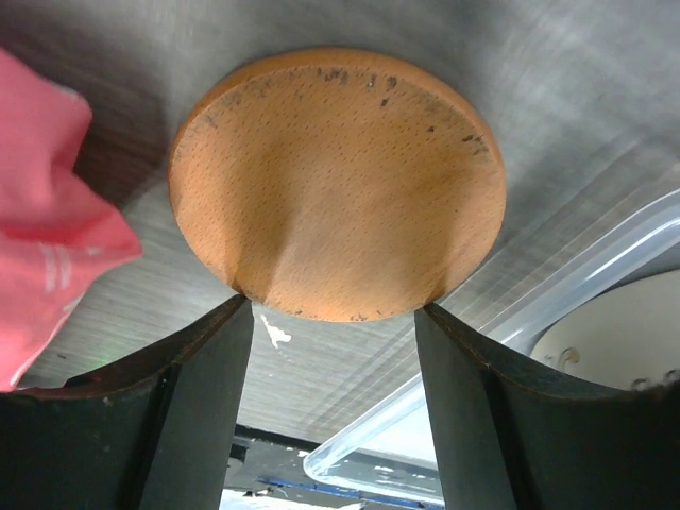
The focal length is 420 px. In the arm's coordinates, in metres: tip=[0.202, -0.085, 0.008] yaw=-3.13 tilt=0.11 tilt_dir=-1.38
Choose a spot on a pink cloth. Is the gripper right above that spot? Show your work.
Pink cloth: pixel (62, 236)
Where the gripper would land: (334, 304)
Gap right in the image ≈ -0.055 m
Gap up in the image ≈ 0.059 m
Image right, in the arm's axes = (cos(yaw), sin(yaw)) = (cos(-3.13), sin(-3.13)) = (-1.000, -0.012)
Image up, in the arm's axes = (-sin(yaw), cos(yaw)) = (0.012, -1.000)
Move = gap right × image right + gap up × image up = -0.055 × (-1.000, -0.012) + 0.059 × (0.012, -1.000) = (0.056, -0.058) m
Target = tip + move = (0.202, -0.085) + (0.056, -0.058) = (0.258, -0.143) m
Length of the move = √(0.056² + (-0.058)²) = 0.081 m
Lined up (within 0.02 m)? 0.081 ≥ 0.02, so no
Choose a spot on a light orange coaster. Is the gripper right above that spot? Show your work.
Light orange coaster: pixel (338, 180)
Where the gripper would land: (334, 304)
Gap right in the image ≈ 0.002 m
Gap up in the image ≈ 0.060 m
Image right, in the arm's axes = (cos(yaw), sin(yaw)) = (cos(-3.13), sin(-3.13)) = (-1.000, -0.012)
Image up, in the arm's axes = (-sin(yaw), cos(yaw)) = (0.012, -1.000)
Move = gap right × image right + gap up × image up = 0.002 × (-1.000, -0.012) + 0.060 × (0.012, -1.000) = (-0.001, -0.060) m
Target = tip + move = (0.202, -0.085) + (-0.001, -0.060) = (0.201, -0.145) m
Length of the move = √((-0.001)² + (-0.060)²) = 0.060 m
Lined up (within 0.02 m)? 0.060 ≥ 0.02, so no
